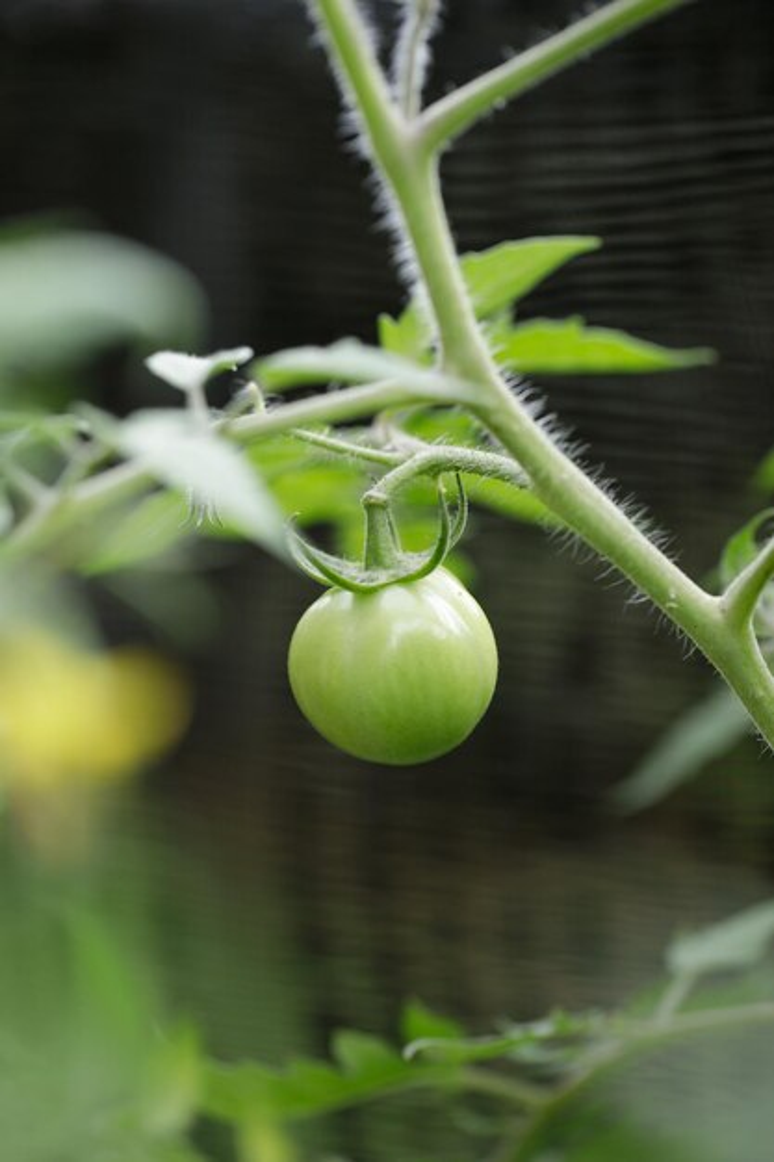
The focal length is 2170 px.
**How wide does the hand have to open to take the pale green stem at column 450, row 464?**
Around 0.3 cm.

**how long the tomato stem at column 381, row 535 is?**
Around 1.2 cm.

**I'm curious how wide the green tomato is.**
Around 3.3 cm.

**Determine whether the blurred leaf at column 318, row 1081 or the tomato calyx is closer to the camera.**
The tomato calyx.

